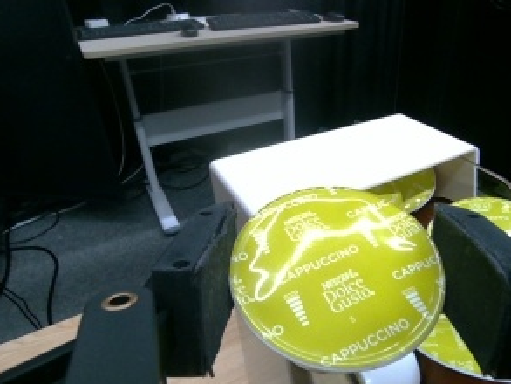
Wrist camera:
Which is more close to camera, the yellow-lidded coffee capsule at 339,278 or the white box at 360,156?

the yellow-lidded coffee capsule

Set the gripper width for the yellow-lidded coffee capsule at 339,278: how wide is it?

5.0 centimeters

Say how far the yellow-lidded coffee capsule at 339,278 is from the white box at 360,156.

13.1 centimeters

